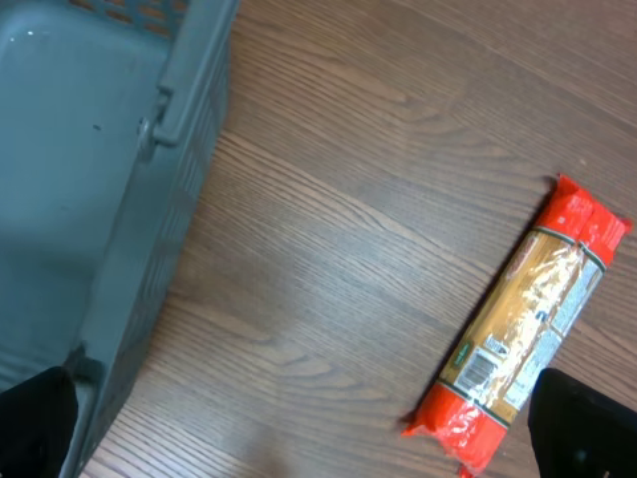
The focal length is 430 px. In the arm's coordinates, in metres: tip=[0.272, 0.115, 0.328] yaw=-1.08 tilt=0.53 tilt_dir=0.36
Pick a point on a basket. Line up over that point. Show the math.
Basket: at (48, 100)
Spot straight below the gripper: (269, 296)
Offset right in the picture: about -0.216 m
Offset up in the picture: about 0.187 m
Picture right, in the arm's axes = (cos(yaw), sin(yaw)) = (cos(-1.08), sin(-1.08)) = (0.471, -0.882)
Picture up, in the arm's axes = (-sin(yaw), cos(yaw)) = (0.882, 0.471)
Move = offset right * picture right + offset up * picture up = -0.216 * (0.471, -0.882) + 0.187 * (0.882, 0.471) = (0.063, 0.279) m
New position = tip + move = (0.272, 0.115) + (0.063, 0.279) = (0.335, 0.394) m
Distance to move = sqrt(0.063^2 + 0.279^2) = 0.286 m
Lined up already (within 0.02 m)? 0.286 >= 0.02, so no
